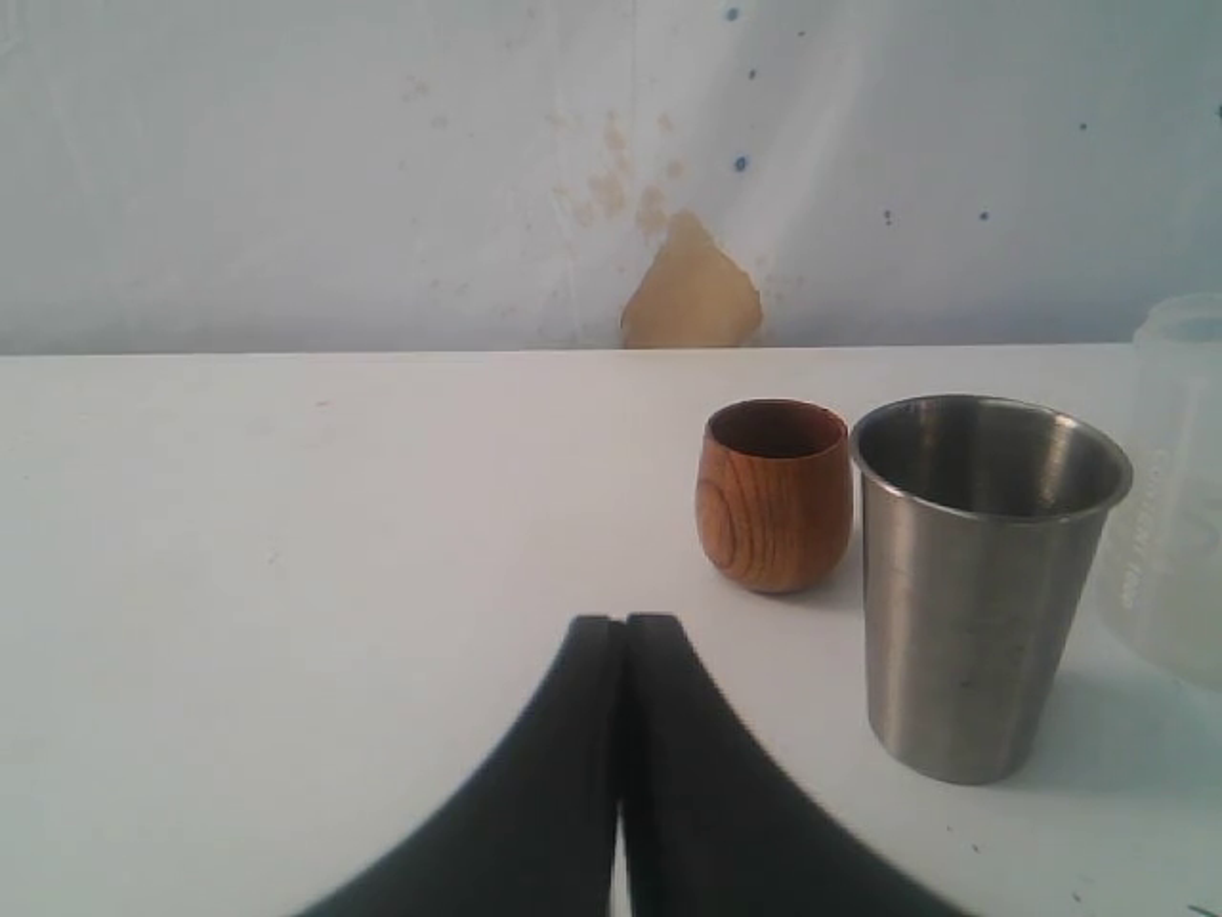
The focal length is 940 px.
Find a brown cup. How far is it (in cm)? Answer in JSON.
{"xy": [774, 486], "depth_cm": 40.4}
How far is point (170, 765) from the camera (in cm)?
36.3
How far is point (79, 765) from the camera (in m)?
0.36
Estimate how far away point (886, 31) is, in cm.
64.4
